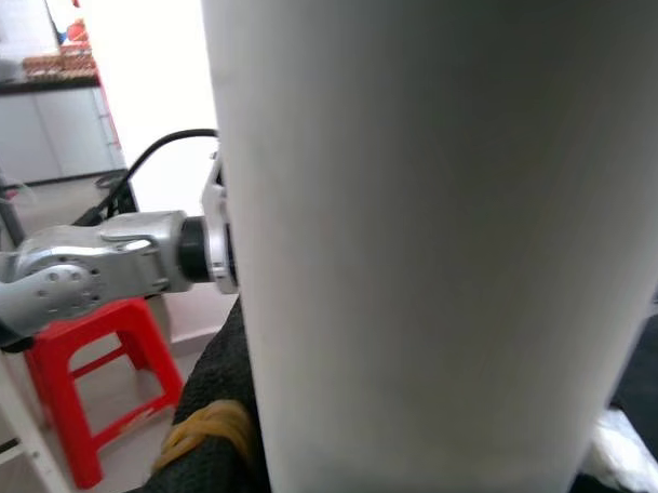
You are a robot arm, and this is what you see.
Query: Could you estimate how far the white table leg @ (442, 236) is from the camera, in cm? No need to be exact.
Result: 5
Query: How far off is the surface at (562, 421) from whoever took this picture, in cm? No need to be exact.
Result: 6
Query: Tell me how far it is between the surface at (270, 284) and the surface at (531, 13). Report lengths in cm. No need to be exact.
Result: 4
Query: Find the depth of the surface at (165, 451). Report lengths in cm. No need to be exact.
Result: 7
